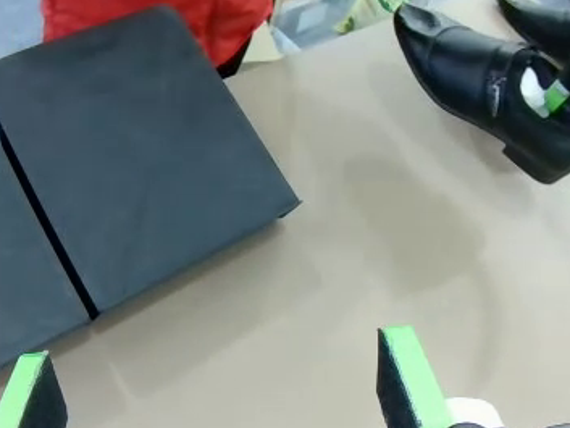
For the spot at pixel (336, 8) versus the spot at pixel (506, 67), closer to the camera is the spot at pixel (506, 67).
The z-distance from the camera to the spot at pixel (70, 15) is 68.7 cm.
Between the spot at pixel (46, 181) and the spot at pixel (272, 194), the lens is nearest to the spot at pixel (46, 181).
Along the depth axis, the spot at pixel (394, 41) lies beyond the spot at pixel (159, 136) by 29.9 cm.
